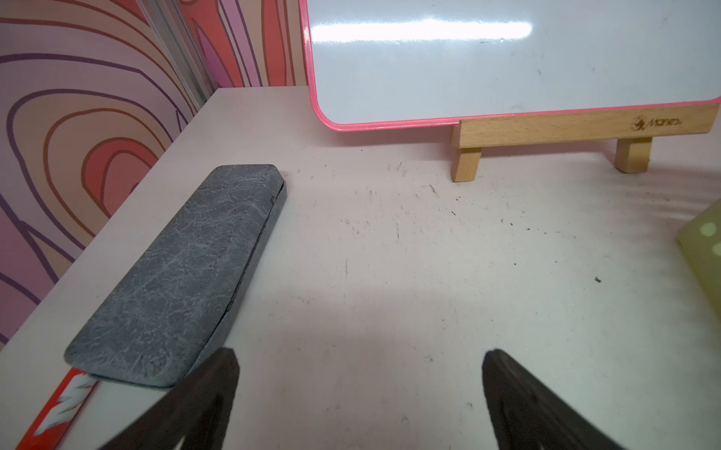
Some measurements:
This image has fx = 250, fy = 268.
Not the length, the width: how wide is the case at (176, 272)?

about 0.079 m

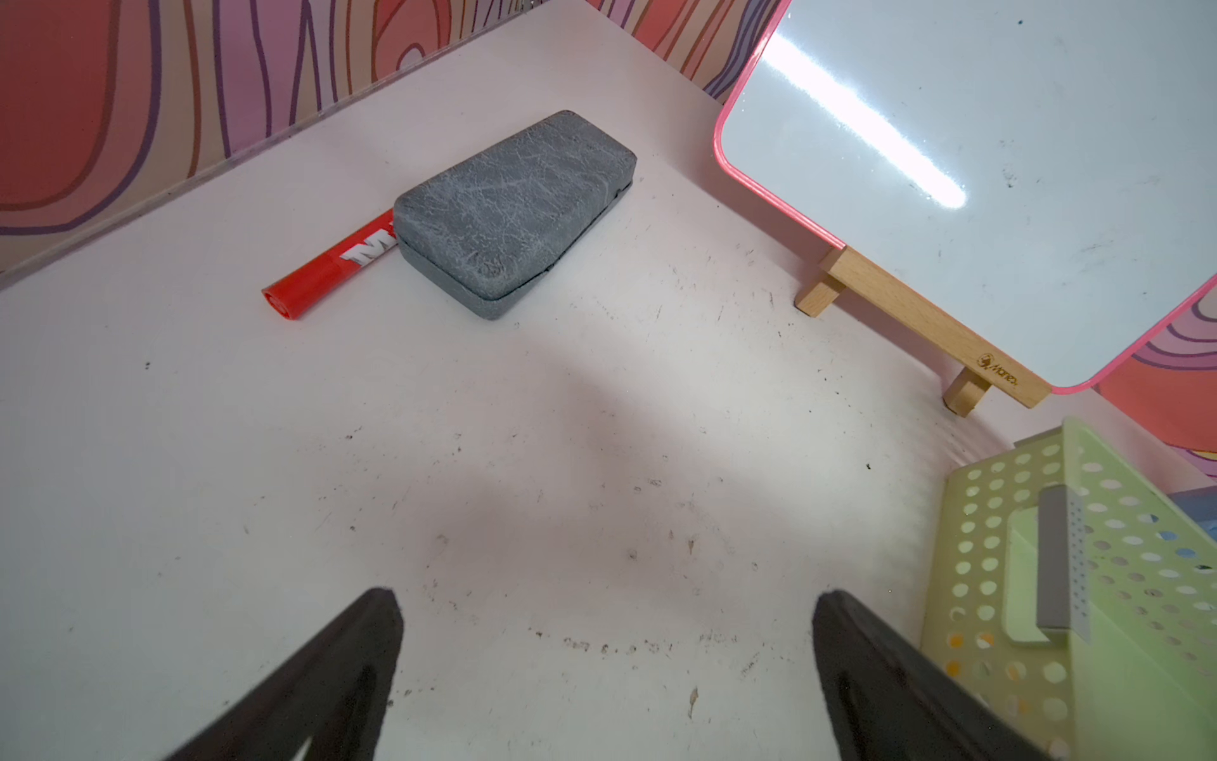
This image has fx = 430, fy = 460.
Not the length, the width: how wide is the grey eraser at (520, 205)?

about 0.073 m

